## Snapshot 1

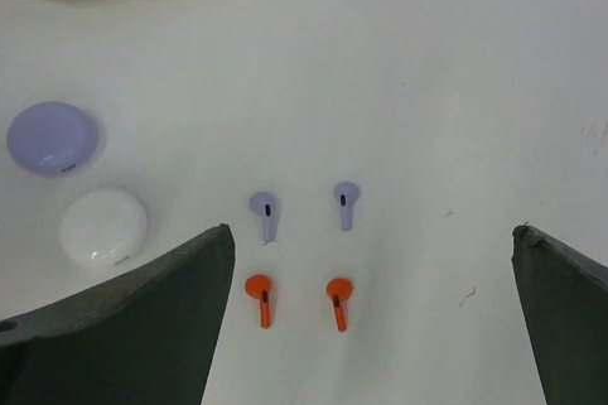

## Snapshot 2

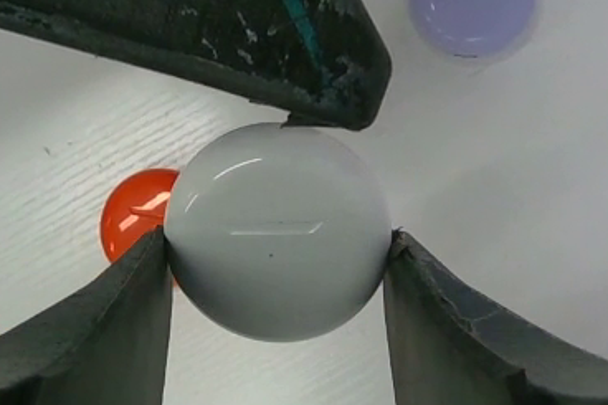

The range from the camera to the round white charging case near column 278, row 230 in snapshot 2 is 129 mm.
